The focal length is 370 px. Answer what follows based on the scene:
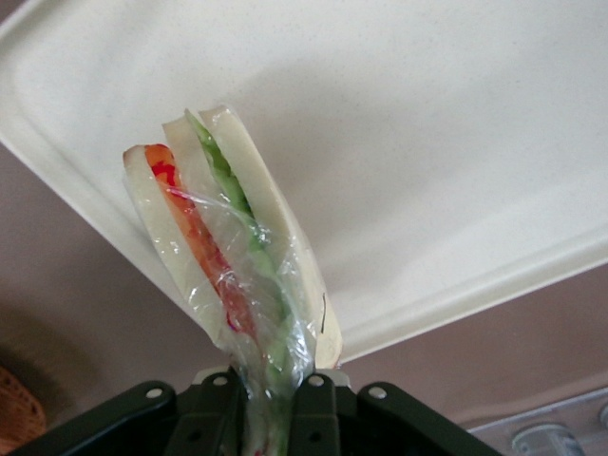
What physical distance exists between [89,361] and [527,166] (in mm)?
337

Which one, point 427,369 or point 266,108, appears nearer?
point 266,108

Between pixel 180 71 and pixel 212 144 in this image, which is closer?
pixel 212 144

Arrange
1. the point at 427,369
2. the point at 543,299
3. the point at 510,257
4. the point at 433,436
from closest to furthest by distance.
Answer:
the point at 433,436, the point at 510,257, the point at 543,299, the point at 427,369

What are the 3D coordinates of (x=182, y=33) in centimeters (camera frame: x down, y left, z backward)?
(-9.0, 5.6, -16.5)

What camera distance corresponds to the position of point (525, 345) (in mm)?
283

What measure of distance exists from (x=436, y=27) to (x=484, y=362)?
0.822 ft

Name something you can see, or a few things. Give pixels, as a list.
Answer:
- clear-wrapped sandwich (233,256)

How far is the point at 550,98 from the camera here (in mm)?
181

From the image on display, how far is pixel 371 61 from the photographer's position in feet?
0.564

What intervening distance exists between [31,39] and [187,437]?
0.184 metres

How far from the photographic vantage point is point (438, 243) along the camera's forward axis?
0.750ft

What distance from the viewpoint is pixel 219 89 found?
7.02 inches

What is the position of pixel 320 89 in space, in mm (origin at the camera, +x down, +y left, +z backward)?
(-70, -7, -179)

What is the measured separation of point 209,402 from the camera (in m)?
0.104

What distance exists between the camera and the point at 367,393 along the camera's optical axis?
0.356ft

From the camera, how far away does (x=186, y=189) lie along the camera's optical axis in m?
0.117

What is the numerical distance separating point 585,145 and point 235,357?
20.7 centimetres
